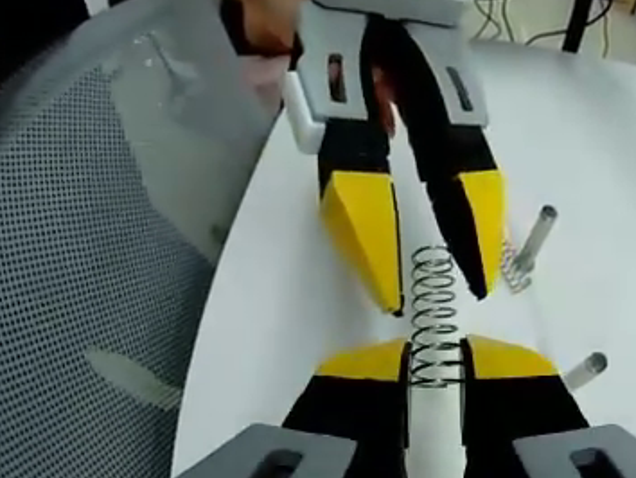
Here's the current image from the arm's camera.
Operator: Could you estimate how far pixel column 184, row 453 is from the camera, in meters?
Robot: 0.190 meters
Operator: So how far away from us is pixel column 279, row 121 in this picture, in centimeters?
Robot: 38.1 centimeters
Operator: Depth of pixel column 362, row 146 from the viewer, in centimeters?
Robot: 13.1 centimeters
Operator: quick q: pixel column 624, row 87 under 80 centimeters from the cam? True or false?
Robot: true
